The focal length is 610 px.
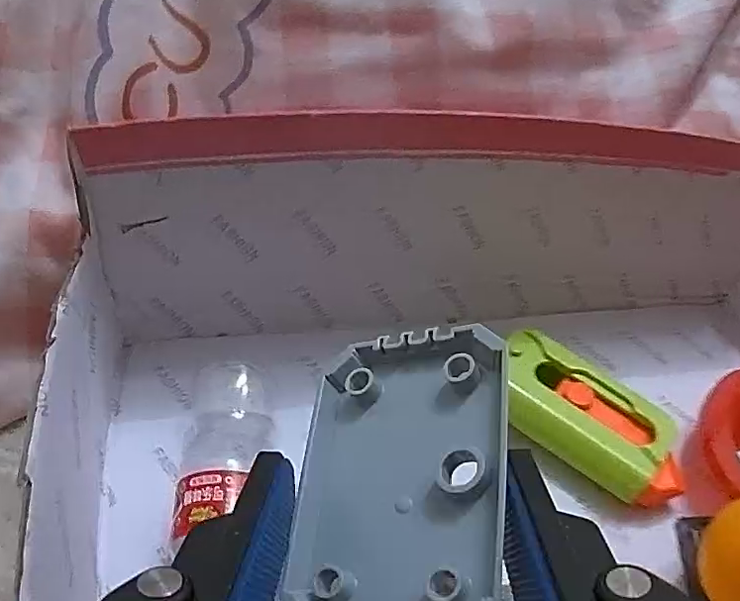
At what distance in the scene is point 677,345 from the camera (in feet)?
0.791

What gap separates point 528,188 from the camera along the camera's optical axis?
0.200 meters

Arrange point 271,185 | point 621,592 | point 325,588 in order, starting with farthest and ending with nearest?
1. point 271,185
2. point 325,588
3. point 621,592

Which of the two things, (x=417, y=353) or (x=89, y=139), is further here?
(x=89, y=139)

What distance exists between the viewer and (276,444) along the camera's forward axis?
0.192 meters

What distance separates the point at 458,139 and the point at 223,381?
11.1 cm

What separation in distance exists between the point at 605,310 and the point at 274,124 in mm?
166

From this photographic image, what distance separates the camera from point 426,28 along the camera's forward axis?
0.652 ft

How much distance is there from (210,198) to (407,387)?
9.2 centimetres

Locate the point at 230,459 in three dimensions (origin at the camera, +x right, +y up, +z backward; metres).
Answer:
(-0.038, -0.043, -0.158)

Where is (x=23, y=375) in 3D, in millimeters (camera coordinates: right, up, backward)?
(-122, -26, -188)

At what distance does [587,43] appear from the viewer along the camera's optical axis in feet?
0.703

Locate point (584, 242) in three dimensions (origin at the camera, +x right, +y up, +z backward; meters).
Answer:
(0.083, 0.023, -0.223)

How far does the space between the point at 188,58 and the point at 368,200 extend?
91mm

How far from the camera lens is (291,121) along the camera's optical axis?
0.548 ft

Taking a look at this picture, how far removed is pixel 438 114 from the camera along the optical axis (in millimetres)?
174

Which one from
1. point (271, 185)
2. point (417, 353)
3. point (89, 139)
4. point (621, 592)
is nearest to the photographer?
point (621, 592)

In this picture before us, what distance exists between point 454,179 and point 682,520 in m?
0.140

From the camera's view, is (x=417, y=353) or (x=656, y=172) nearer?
(x=417, y=353)

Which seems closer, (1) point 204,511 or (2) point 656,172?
(1) point 204,511

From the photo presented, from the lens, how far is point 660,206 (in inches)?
8.41

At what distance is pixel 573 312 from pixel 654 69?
0.110 m

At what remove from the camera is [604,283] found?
0.242m
